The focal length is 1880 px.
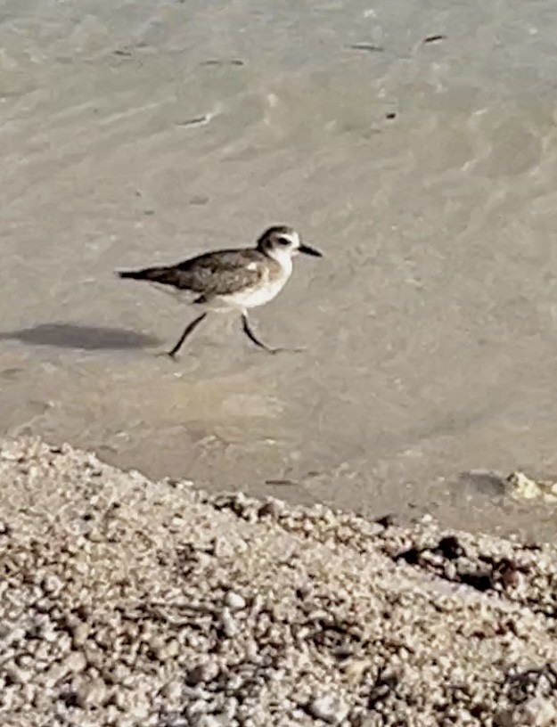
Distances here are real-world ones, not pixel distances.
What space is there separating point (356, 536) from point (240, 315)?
9.38ft

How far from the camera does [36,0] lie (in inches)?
579

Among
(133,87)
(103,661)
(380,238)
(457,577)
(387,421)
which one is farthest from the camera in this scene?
(133,87)

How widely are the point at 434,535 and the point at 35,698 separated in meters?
2.37

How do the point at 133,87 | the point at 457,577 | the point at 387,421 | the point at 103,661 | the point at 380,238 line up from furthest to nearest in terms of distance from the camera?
the point at 133,87
the point at 380,238
the point at 387,421
the point at 457,577
the point at 103,661

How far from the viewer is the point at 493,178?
11664 millimetres

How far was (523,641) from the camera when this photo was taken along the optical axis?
18.3ft

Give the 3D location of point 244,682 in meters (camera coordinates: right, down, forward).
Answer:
(-0.09, 0.86, 5.07)

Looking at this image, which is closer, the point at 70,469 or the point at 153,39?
the point at 70,469

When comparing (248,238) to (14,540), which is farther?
(248,238)

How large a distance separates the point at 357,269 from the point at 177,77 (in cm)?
369

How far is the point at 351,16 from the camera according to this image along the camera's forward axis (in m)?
14.3

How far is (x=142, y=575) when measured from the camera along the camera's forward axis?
18.5ft

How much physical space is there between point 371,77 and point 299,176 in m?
1.92

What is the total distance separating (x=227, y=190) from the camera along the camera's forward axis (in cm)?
1138

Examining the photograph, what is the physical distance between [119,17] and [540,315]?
588 cm

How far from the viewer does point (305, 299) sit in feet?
32.6

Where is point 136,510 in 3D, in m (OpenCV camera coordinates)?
(-0.47, 0.49, 6.26)

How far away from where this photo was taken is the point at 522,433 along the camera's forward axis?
28.0 feet

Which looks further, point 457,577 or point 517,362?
point 517,362

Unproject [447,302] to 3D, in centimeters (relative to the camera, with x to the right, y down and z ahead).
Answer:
(89, -32, 986)

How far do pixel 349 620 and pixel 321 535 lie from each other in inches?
51.9

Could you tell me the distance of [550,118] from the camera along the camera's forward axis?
12.6 m
